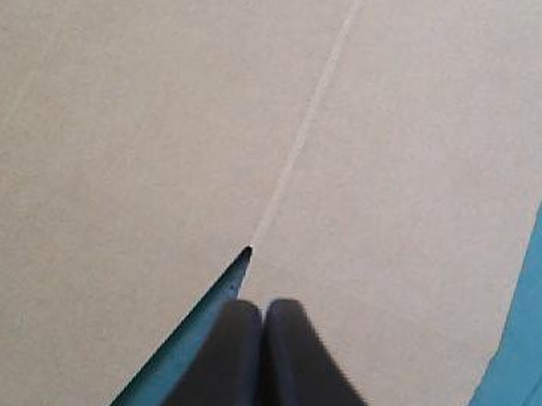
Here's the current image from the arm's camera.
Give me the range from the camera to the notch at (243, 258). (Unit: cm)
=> 30 centimeters
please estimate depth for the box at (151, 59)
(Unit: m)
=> 0.31 meters
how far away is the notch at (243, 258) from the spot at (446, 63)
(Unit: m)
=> 0.12 meters
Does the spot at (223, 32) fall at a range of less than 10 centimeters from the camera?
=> no
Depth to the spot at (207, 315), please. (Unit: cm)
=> 29 centimeters
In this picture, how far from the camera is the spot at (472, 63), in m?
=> 0.31 meters
